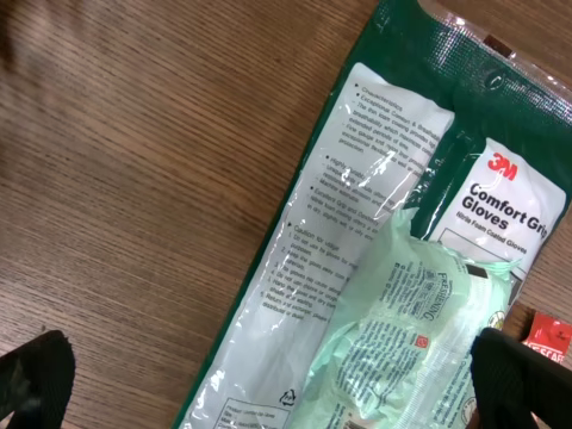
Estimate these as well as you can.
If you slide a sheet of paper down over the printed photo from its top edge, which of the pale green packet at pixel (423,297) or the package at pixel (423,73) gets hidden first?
the package
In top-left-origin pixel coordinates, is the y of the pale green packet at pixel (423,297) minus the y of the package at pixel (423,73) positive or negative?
positive
